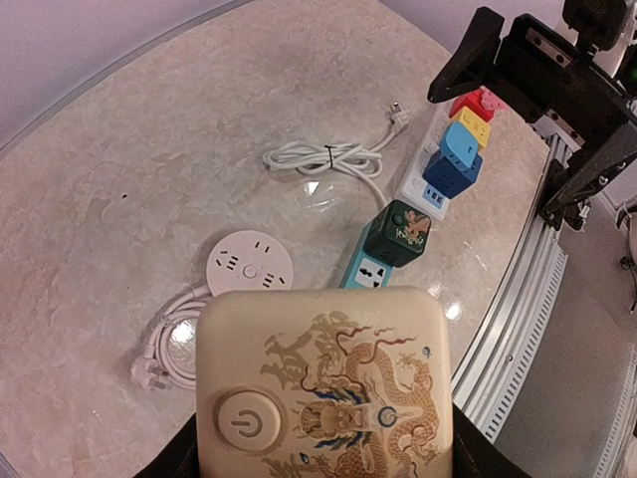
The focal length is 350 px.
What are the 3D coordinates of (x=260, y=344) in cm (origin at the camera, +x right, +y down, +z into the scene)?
(-1.2, 2.1, 6.7)

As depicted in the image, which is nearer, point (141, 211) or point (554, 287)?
point (141, 211)

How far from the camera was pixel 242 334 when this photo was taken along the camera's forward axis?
6.7 cm

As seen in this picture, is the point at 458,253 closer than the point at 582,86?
No

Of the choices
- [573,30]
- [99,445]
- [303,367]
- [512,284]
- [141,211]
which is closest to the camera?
[303,367]

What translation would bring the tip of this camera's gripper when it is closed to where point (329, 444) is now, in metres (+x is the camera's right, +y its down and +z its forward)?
(0.001, -0.011, -0.034)

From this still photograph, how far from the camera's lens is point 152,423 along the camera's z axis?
0.330 metres

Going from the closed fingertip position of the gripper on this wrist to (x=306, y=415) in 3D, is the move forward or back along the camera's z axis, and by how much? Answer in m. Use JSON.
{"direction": "back", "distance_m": 0.032}

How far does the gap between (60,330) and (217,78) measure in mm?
435

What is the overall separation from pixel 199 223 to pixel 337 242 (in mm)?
182

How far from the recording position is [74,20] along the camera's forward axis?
0.354m

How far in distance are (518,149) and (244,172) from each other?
0.574 m

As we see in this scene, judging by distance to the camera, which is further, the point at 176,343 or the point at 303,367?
the point at 176,343

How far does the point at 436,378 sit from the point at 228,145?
1.527 feet

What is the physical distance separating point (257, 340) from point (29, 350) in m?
0.434

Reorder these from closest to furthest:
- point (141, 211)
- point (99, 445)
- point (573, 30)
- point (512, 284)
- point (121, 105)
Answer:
point (573, 30), point (99, 445), point (141, 211), point (121, 105), point (512, 284)

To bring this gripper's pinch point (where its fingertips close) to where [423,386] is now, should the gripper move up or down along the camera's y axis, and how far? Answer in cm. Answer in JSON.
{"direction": "up", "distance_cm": 2.1}

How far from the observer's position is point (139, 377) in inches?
13.56

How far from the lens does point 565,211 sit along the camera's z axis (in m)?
0.638

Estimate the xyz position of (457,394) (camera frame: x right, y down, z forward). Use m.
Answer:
(0.193, 0.218, 0.436)

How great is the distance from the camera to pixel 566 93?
0.584 ft

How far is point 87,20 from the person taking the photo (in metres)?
0.374

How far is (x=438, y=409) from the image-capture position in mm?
63

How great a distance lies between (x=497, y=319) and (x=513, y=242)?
0.150 metres

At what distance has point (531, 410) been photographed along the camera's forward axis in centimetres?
45.7

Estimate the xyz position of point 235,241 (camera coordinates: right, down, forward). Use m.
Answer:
(-0.098, 0.002, 0.401)

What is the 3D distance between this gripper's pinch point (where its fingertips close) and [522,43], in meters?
0.243
